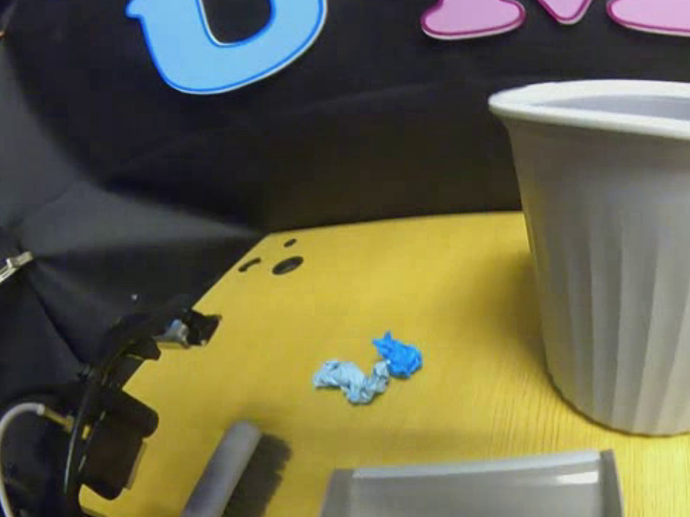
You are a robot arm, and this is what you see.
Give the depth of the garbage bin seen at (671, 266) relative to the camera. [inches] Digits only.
6.9
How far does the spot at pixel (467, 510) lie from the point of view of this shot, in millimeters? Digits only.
234
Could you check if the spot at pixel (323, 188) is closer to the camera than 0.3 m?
no
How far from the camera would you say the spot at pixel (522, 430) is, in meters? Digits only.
0.287
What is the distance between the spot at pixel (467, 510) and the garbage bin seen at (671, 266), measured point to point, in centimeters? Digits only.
20.9
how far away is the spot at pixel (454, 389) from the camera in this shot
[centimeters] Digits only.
35.2
